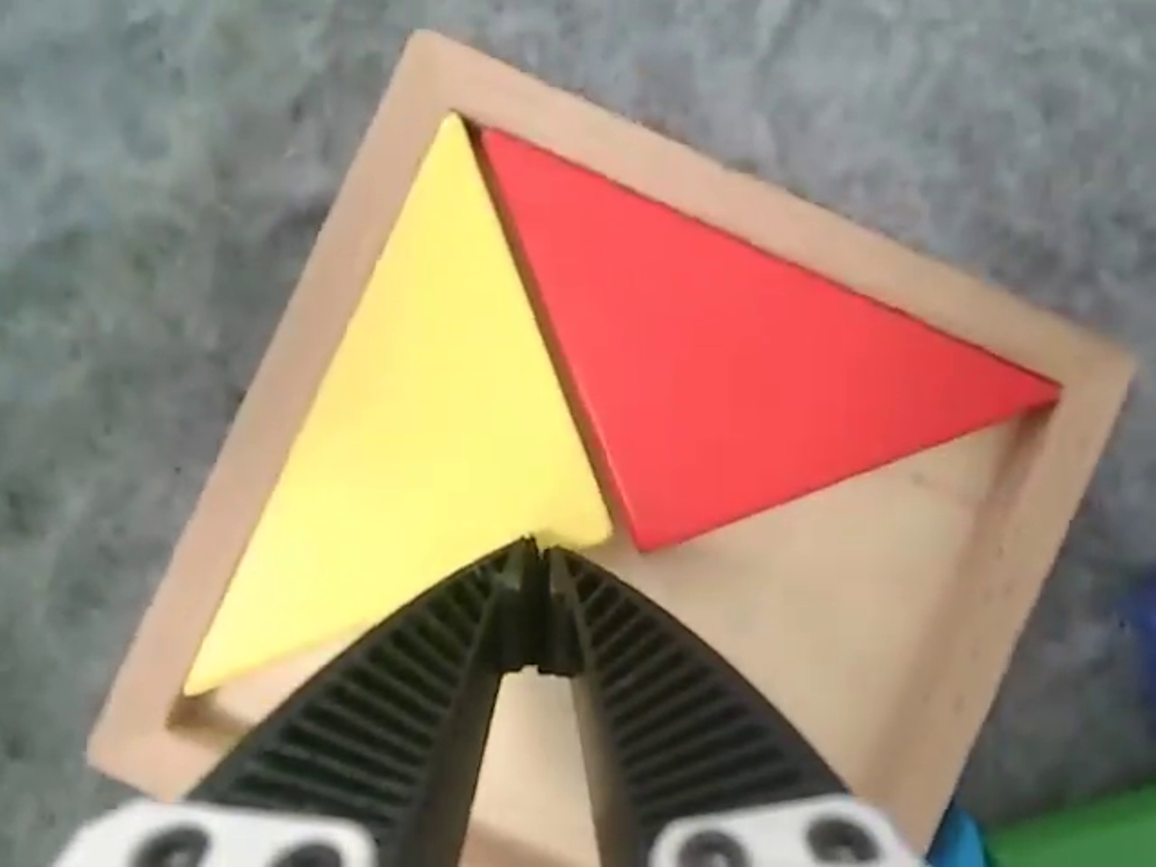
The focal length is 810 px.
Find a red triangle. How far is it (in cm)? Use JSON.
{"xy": [725, 369], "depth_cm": 12.2}
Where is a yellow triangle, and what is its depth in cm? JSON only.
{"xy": [407, 436], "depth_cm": 12.2}
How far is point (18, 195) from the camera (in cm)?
13.0
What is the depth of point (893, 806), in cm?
12.4
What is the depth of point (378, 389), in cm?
12.3
